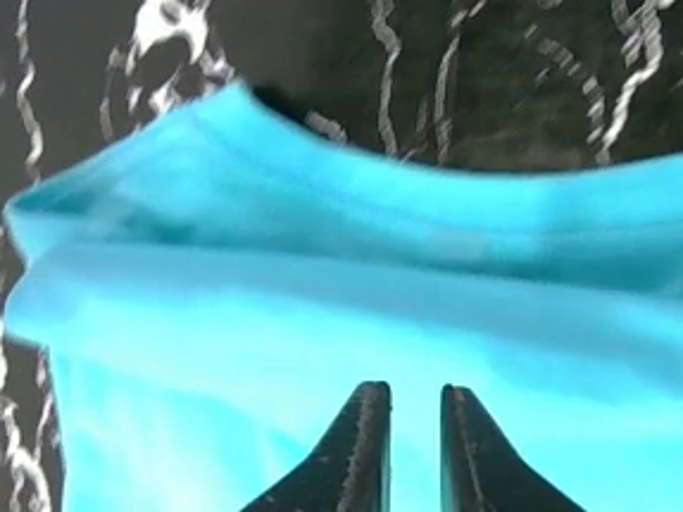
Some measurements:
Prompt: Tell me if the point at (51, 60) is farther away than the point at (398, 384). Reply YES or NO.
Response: YES

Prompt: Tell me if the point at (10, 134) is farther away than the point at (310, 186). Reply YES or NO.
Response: YES

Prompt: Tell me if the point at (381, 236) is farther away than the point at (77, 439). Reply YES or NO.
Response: NO

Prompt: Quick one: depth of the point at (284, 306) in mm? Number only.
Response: 231

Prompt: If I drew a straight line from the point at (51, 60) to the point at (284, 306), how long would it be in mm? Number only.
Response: 143

